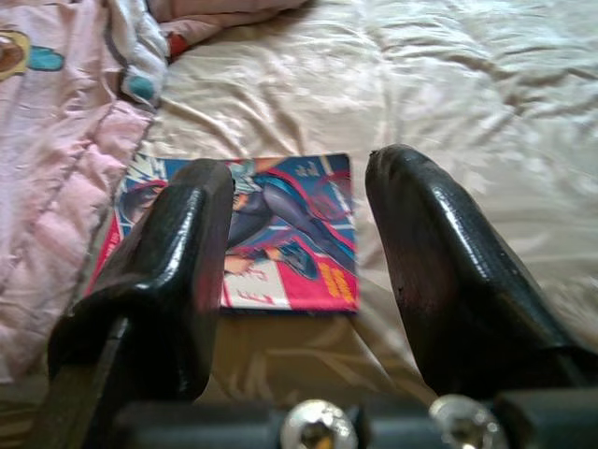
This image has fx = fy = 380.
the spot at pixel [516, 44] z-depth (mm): 507
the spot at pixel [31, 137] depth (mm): 359
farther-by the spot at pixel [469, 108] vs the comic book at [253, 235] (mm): 115
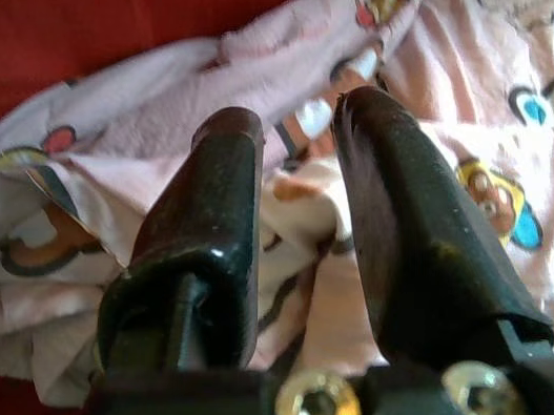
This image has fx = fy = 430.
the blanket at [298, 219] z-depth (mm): 227
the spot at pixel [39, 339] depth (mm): 367
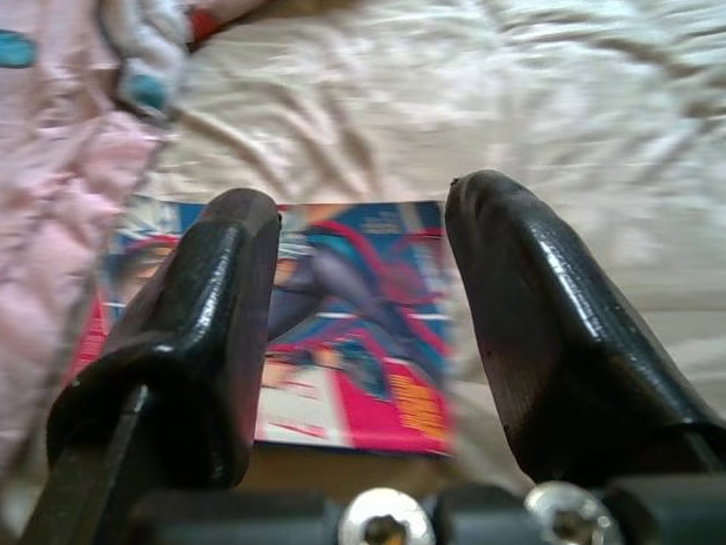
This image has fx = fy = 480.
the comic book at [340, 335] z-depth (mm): 262
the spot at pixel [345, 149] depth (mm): 356
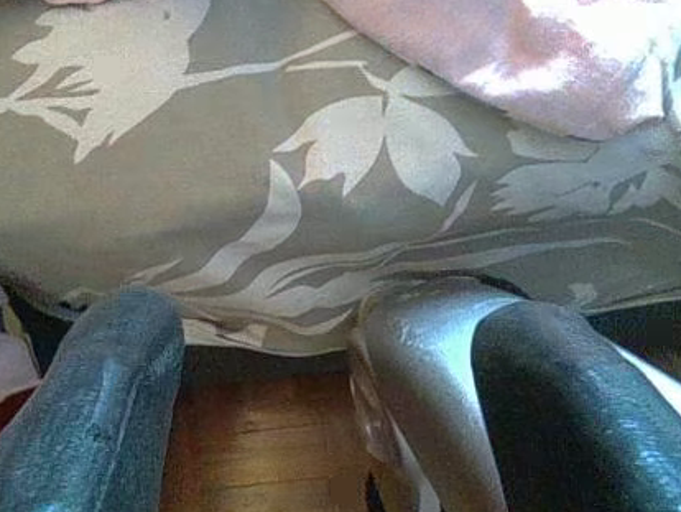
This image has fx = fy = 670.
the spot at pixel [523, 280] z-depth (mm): 365
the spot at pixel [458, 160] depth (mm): 267
